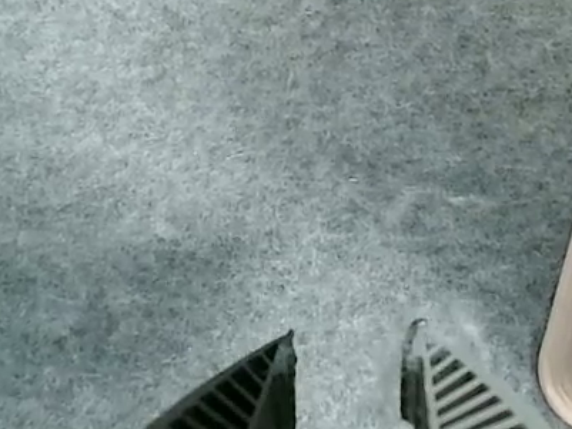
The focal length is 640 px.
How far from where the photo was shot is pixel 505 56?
230mm

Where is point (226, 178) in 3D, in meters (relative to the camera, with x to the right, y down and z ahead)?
(-0.020, -0.012, 0.221)

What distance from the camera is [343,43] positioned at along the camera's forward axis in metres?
0.24

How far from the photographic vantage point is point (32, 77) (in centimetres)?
24.1

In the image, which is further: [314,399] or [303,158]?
[303,158]

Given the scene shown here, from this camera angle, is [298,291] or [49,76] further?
[49,76]

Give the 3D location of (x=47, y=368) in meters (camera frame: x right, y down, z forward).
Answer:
(-0.074, 0.048, 0.202)

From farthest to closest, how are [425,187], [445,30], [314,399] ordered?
[445,30], [425,187], [314,399]

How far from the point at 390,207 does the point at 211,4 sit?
0.10m

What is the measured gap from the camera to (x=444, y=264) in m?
0.20

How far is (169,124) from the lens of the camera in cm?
23.1

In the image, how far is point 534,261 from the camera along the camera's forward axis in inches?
7.98

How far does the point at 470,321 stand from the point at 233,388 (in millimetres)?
106

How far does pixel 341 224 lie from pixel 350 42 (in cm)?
7.0

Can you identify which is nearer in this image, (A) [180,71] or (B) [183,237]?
(B) [183,237]

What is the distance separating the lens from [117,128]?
0.23 m

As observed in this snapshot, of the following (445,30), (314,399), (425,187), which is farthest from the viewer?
(445,30)

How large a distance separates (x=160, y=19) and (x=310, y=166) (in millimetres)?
81

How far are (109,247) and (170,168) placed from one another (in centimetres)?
3.3

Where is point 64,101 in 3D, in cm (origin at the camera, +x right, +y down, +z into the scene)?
(-7.8, -3.9, 23.7)

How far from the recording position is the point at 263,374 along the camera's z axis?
0.12 m

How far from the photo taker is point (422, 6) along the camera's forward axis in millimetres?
240

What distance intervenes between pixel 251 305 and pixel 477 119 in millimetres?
101
